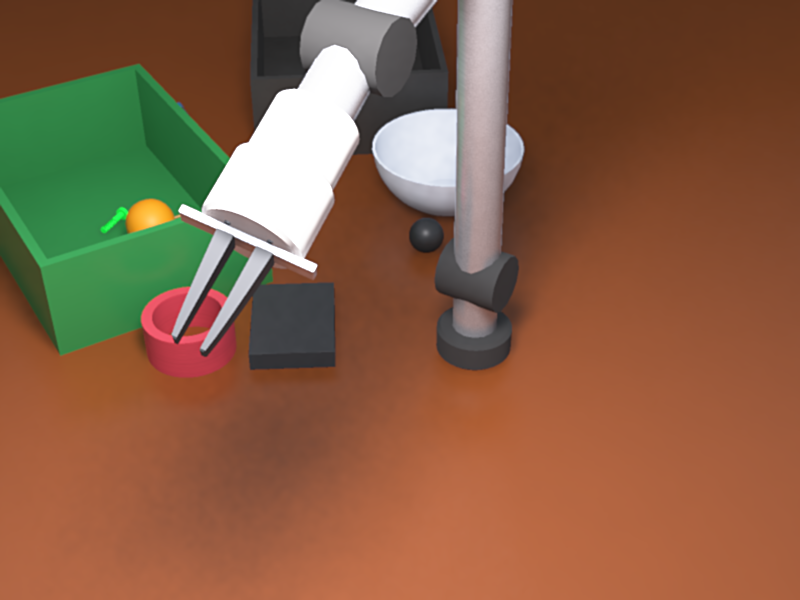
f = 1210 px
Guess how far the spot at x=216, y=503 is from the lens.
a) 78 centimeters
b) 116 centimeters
b
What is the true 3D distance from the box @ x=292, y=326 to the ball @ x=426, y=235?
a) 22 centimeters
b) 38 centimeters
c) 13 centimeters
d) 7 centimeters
a
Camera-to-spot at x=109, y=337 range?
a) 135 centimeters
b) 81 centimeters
a
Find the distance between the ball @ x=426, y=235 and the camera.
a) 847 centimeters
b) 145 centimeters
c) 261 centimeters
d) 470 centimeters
b
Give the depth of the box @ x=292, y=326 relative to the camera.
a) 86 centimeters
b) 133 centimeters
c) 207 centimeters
b
